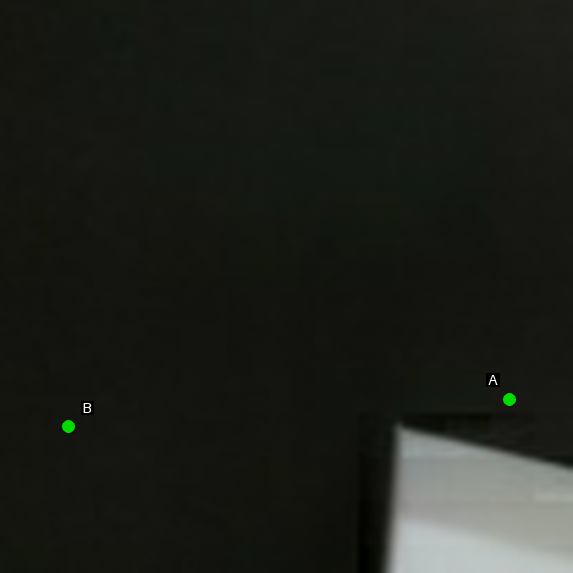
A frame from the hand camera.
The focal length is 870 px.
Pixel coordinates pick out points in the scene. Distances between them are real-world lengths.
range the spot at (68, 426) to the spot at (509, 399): 8.0 centimetres
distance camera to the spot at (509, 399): 15.4 centimetres
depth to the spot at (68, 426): 16.5 centimetres
